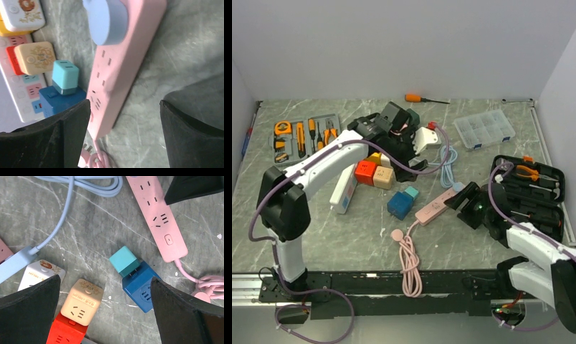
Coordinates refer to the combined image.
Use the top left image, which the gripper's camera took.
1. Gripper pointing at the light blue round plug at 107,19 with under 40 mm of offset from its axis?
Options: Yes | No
No
